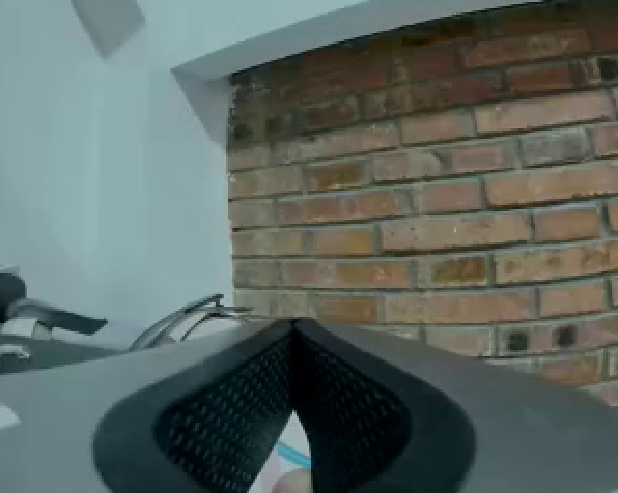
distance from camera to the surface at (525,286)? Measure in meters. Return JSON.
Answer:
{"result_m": 0.45}
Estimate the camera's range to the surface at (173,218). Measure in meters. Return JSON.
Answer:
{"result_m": 0.54}
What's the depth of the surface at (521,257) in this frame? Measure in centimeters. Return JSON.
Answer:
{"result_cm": 45}
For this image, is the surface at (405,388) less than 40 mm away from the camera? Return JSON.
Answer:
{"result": false}
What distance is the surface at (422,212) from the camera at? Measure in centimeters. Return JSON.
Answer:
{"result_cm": 51}
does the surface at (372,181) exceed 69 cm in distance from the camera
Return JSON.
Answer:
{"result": false}
